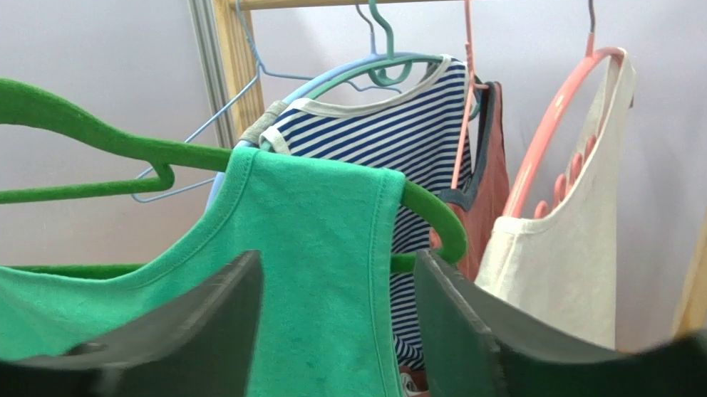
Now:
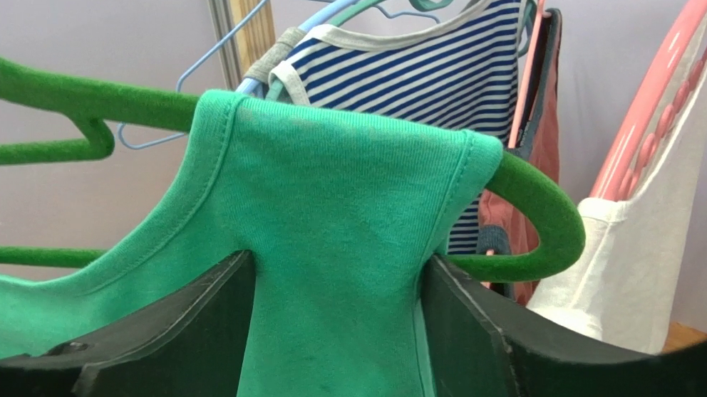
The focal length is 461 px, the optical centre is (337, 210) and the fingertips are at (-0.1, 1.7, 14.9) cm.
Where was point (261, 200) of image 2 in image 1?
[265, 217]
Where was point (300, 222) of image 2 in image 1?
[288, 233]
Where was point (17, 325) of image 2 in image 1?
[82, 318]
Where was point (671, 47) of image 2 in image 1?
[556, 105]
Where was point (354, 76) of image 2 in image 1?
[328, 137]
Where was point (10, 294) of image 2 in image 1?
[79, 294]
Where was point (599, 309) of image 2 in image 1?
[516, 303]
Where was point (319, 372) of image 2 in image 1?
[305, 351]
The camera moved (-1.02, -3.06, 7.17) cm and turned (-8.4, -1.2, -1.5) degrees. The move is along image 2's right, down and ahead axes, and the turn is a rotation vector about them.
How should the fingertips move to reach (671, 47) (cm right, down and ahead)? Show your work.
In image 1: (556, 105)
Lens distortion: small
With the camera's turn undone = (556, 105) rotated by (8.4, 1.2, 1.5) degrees = (582, 36)
Shift in x = 582 - 671 = -89 px
Pixels from centre = 582 - 337 = 245 px
Depth = (focal length × move right - pixels from centre × move ahead) / shift = (461 × (-1.02) - 245 × 7.17) / (-89) = (-470.22 - 1756.65) / (-89) = -2226.87 / (-89) = 25.0 cm
Right of the camera ≈ 18.3 cm
Down from the camera ≈ -9.0 cm
Offset = (right, down, depth) - fingertips = (18.3, -9.0, 25.0) - (-0.1, 1.7, 14.9) = (18.4, -10.7, 10.1) cm
Is that point where the fingertips would close? no
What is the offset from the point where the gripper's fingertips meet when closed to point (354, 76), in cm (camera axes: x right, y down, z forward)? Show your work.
In image 1: (328, 137)
Lens distortion: small
With the camera's turn undone = (328, 137) rotated by (8.4, 1.2, 1.5) degrees = (340, 65)
Shift in x = 340 - 354 = -14 px
Pixels from centre = 340 - 337 = 3 px
Depth = (focal length × move right - pixels from centre × move ahead) / shift = (461 × (-1.02) - 3 × 7.17) / (-14) = (-470.22 - 21.51) / (-14) = -491.73 / (-14) = 35.1 cm
Right of the camera = (x - centre x) × depth / focal length = (354 - 337) × 35.1 / 461 = 1.3 cm
Down from the camera = (y - centre y) × depth / focal length = (76 - 210) × 35.1 / 461 = -10.2 cm
Offset = (right, down, depth) - fingertips = (1.3, -10.2, 35.1) - (-0.1, 1.7, 14.9) = (1.4, -11.9, 20.2) cm
Is that point where the fingertips would close? no
